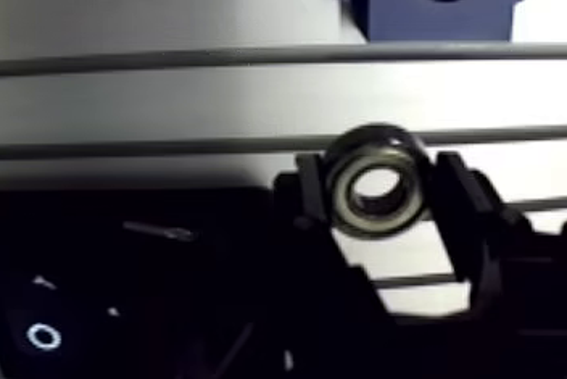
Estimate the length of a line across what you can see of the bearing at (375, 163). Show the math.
Real size ≈ 3.5 cm
Opposite edges: (371, 124), (383, 238)
Size in the image = √((383 − 371)² + (238 − 124)²) = 115 px
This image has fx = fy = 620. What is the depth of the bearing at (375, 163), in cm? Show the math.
Depth = focal length × real size / size in the image = 620 × 3.5 / 115 = 18.9 cm
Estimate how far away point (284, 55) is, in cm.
32.0
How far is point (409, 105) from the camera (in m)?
0.327
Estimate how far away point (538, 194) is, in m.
0.353
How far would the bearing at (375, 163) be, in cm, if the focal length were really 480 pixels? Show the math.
Depth = focal length × real size / size in the image = 480 × 3.5 / 115 = 14.6 cm
